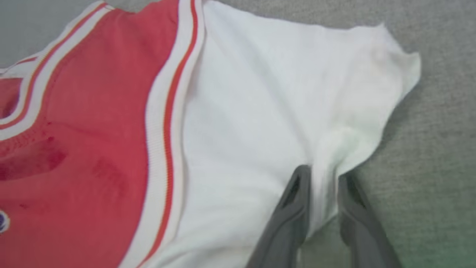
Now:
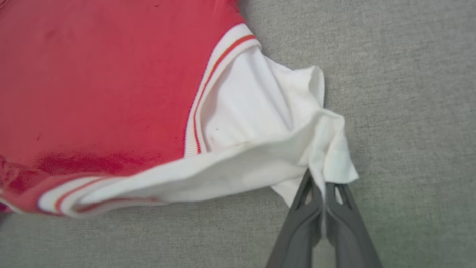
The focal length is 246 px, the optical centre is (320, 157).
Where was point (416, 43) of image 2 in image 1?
[397, 211]
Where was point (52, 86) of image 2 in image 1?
out of view
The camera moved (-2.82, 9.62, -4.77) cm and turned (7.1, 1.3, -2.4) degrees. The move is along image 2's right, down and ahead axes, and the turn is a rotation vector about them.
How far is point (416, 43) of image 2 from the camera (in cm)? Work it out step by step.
Same point in image 1: (397, 211)
Lens distortion: small
Without the rotation = (397, 211) rotated by (-7.1, -1.3, 2.4) degrees = (391, 247)
Disparity in y = 247 - 43 = 204 px
Pixels from centre = 247 - 157 = 90 px
Depth = (focal length · move down - pixels from centre · move ahead) / disparity = (246 · 9.62 - 90 · (-4.77)) / 204 = (2366.52 - (-429.3)) / 204 = 2795.82 / 204 = 13.7 cm
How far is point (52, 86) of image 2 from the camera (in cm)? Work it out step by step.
Same point in image 1: out of view, so can't triangulate
Estimated depth ≈ 16.6 cm
